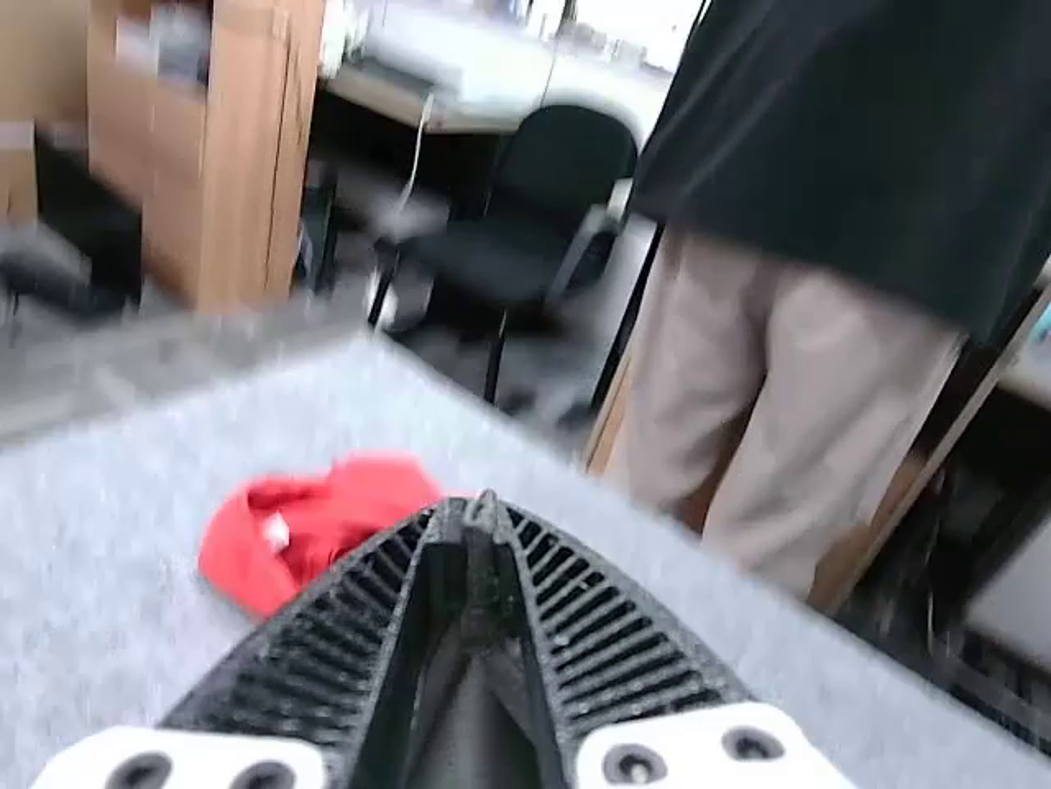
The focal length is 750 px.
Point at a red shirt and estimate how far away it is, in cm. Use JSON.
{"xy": [314, 523], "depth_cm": 53.4}
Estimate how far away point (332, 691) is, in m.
0.09
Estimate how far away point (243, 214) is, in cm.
202.1
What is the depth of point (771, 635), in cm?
54.6
